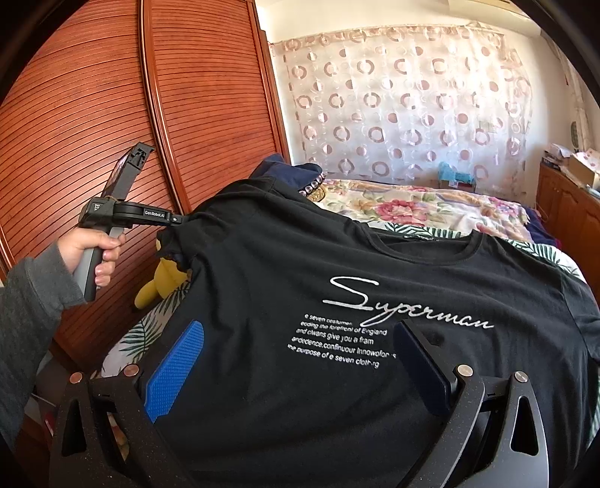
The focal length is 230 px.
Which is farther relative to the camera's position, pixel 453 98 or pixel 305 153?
pixel 305 153

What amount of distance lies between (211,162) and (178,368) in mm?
1010

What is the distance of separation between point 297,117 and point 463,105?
1.470 meters

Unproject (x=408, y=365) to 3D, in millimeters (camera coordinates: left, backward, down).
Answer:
(-50, -91, 50)

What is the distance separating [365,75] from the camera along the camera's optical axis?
1.376m

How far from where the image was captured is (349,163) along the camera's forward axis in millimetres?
1904

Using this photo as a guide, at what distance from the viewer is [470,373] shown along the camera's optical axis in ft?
0.199

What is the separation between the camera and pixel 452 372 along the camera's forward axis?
6.4cm

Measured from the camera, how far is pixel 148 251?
0.815 meters

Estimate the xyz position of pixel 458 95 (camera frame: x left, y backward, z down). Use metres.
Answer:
(-1.160, -1.085, -1.188)

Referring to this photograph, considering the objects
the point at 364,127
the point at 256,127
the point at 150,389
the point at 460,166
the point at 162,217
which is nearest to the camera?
the point at 150,389

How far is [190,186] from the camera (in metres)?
0.852

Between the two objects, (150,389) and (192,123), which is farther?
(192,123)

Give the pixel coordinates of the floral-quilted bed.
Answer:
(413, 203)

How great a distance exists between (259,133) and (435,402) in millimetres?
1289

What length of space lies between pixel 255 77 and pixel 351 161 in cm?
116.0

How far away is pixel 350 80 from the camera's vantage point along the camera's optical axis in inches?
57.43

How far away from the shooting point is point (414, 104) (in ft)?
4.361
